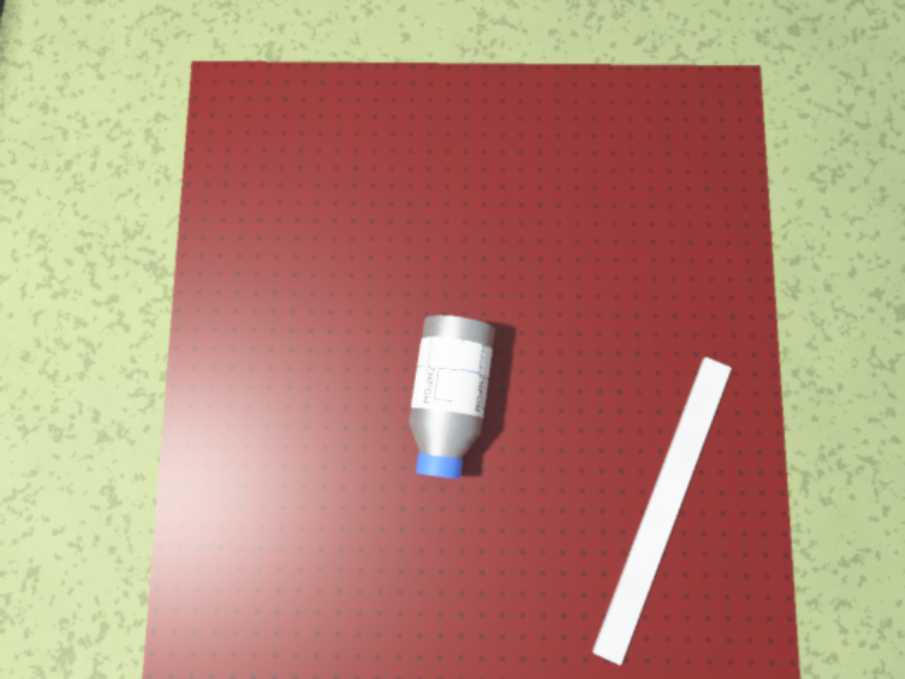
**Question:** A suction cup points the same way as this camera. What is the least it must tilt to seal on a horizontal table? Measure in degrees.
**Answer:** 10

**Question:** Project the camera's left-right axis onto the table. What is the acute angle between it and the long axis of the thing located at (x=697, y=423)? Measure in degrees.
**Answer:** 67

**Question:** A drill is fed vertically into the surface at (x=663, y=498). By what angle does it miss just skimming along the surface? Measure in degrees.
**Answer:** 90

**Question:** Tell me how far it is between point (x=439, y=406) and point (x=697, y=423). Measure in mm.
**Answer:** 188

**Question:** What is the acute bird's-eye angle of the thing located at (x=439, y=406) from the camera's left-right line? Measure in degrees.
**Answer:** 82

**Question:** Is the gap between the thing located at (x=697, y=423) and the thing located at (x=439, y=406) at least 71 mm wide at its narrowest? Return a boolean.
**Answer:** True

